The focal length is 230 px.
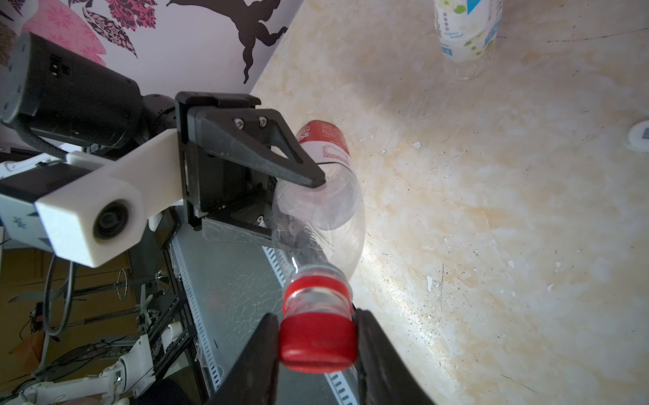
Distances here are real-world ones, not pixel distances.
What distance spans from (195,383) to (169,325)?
19.5 cm

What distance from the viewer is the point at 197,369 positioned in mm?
674

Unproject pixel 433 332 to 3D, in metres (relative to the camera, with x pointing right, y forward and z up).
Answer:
(0.175, 0.339, -0.193)

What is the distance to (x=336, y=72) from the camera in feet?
1.566

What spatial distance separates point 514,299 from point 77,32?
32.73 inches

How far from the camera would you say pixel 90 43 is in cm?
44.8

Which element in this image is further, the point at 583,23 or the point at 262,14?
the point at 262,14

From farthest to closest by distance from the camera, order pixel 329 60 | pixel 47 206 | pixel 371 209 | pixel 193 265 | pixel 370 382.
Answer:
pixel 193 265 → pixel 329 60 → pixel 371 209 → pixel 47 206 → pixel 370 382

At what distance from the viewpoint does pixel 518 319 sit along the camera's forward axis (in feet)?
0.947

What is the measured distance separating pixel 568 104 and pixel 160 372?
1.190m

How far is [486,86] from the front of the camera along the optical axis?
1.073 feet

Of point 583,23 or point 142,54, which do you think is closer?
point 583,23

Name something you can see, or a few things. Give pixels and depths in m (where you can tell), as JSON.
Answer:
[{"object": "red cap", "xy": [318, 346], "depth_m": 0.078}, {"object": "white cap", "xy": [639, 136]}]

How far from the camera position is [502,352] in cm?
29.4

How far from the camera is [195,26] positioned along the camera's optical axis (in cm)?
52.6

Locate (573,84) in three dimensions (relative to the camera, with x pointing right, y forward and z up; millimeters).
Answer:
(314, 276, 125)

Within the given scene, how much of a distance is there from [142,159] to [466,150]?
0.383 metres

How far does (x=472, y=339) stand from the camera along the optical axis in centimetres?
31.3
